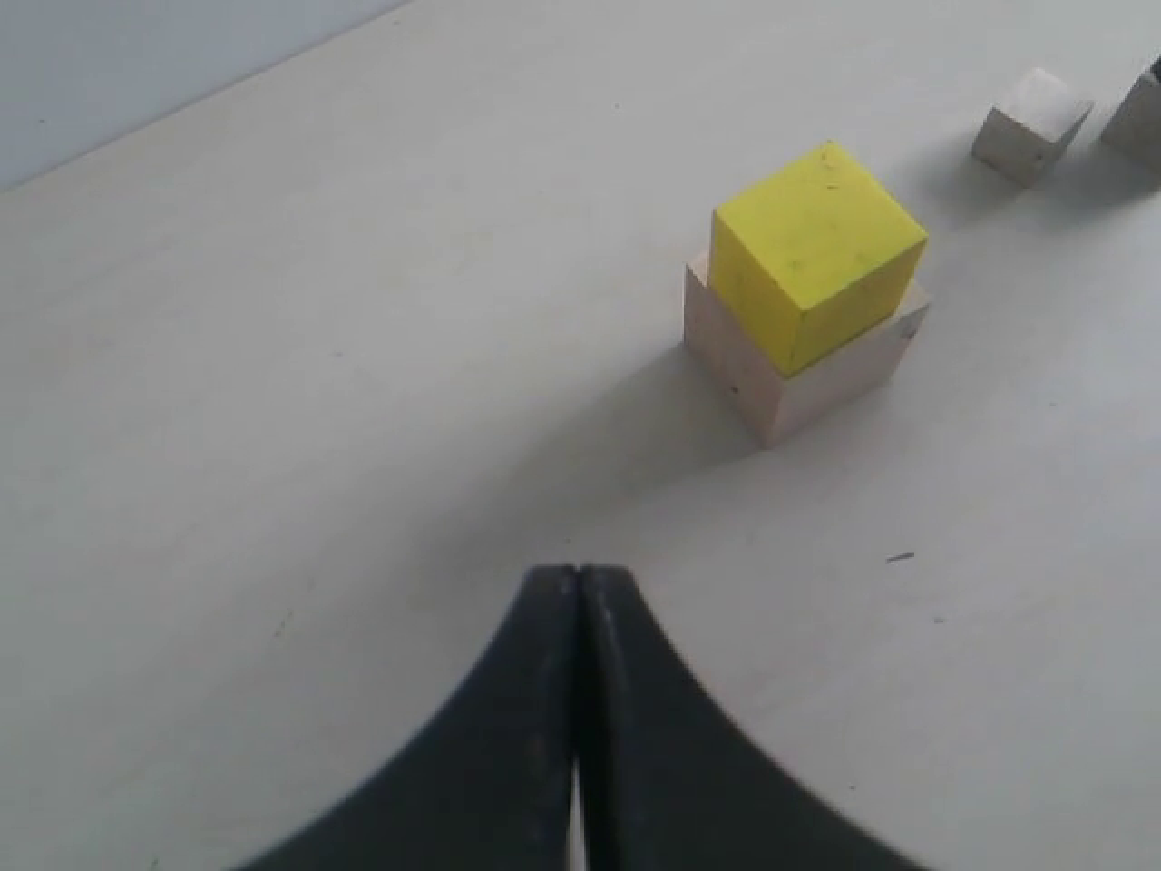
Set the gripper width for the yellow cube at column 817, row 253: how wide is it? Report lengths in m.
0.081 m wide.
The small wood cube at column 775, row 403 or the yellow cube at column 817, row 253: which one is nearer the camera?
The yellow cube sits closer.
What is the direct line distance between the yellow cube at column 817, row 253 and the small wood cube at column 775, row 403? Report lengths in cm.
8.9 cm
